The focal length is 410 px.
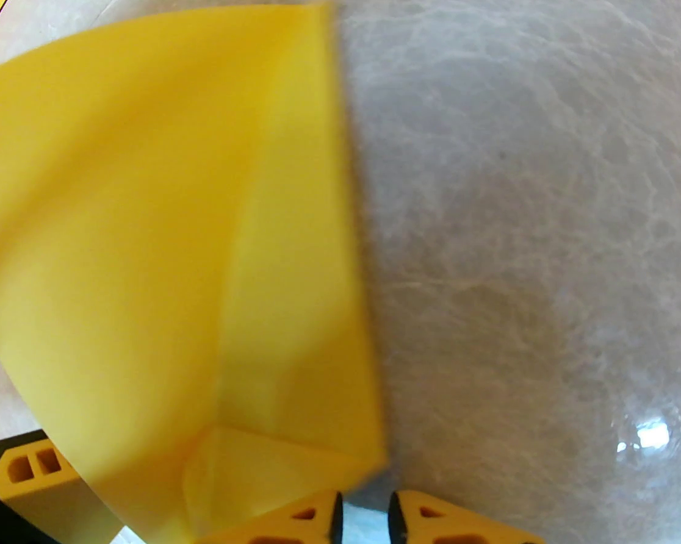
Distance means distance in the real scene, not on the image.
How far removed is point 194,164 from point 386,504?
91 millimetres

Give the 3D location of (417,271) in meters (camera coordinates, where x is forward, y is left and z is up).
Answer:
(0.078, -0.015, 0.000)

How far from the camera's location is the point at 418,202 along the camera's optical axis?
76mm

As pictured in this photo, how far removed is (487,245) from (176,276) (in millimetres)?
68

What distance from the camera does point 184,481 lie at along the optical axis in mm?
106

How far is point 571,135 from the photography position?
6.3 cm

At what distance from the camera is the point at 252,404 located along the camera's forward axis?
97 millimetres

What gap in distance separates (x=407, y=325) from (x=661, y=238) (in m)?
0.054

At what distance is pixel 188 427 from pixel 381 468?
0.178 feet

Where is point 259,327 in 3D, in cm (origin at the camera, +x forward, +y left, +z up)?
(9.2, 1.9, -1.3)

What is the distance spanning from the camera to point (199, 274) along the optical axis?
9.1 cm

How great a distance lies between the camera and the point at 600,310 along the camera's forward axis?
6.4 cm

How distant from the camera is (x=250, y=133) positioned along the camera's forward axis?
8.6cm

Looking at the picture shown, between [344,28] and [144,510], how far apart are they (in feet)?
0.473

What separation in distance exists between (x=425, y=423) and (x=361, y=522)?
0.037 metres

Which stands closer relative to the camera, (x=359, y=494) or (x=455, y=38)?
(x=455, y=38)

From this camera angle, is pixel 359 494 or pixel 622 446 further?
pixel 359 494

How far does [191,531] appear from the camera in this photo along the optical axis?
0.369 feet

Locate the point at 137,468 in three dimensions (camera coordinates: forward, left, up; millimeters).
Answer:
(95, 59, -55)

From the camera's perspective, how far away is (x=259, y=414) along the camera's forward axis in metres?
0.097
